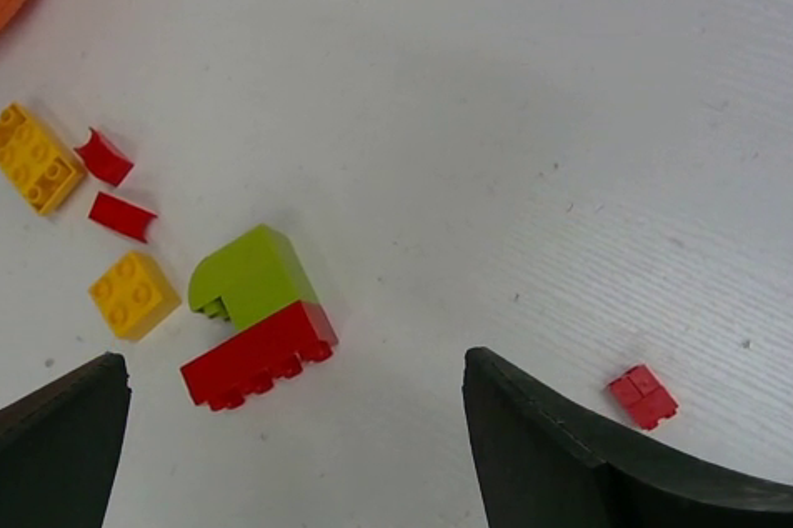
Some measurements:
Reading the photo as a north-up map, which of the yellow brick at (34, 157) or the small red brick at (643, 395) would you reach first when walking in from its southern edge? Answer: the small red brick
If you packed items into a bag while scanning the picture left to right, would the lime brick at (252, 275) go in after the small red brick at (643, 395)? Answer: no
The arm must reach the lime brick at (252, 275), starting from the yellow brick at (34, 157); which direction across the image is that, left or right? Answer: right
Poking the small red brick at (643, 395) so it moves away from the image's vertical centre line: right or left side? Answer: left
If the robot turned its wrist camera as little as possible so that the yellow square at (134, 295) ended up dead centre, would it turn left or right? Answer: left
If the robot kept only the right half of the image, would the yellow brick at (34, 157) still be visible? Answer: no
